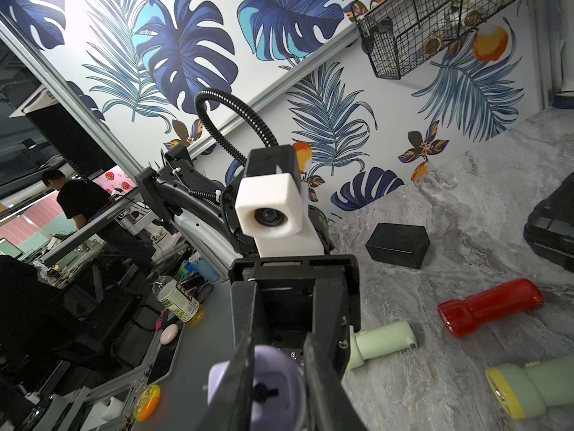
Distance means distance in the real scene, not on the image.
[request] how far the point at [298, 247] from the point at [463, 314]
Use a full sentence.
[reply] The vector from the point at [298, 247] to the point at [463, 314] has a length of 31.4 cm.
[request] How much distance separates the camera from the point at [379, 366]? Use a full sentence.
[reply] From the look of it, the point at [379, 366] is 38.8 cm from the camera.
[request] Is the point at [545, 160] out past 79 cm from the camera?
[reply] No.
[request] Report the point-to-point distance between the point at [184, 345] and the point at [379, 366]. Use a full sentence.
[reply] The actual distance between the point at [184, 345] and the point at [379, 366] is close to 53.8 cm.
